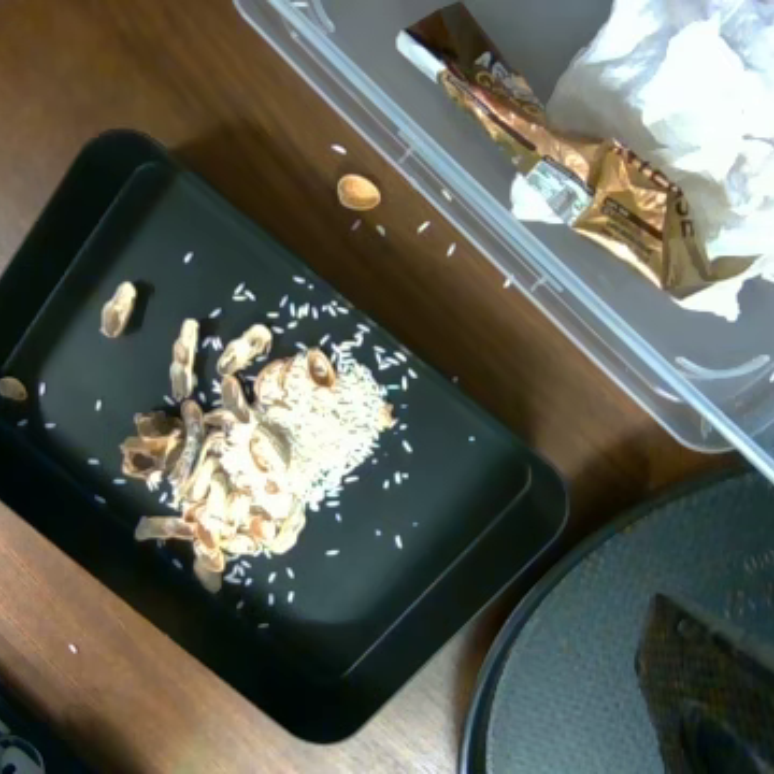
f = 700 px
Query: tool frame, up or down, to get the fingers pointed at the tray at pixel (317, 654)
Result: Down.
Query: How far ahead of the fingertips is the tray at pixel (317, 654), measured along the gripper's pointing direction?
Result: 8.2 inches.
